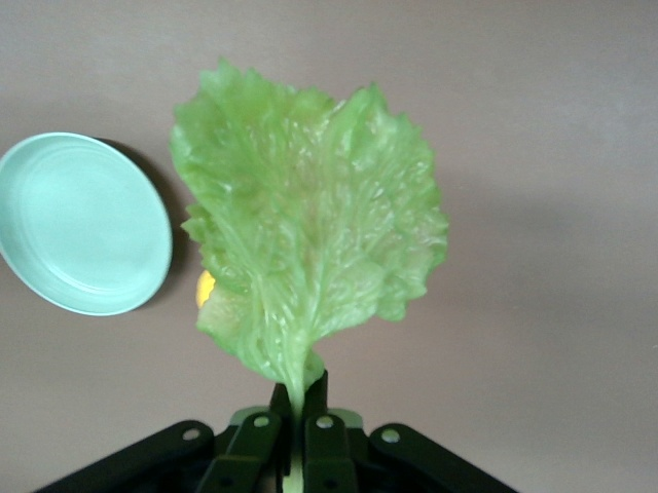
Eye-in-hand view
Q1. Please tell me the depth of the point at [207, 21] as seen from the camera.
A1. approx. 36.6 cm

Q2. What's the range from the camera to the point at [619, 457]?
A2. approx. 47.3 cm

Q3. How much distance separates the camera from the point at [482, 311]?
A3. approx. 43.1 cm

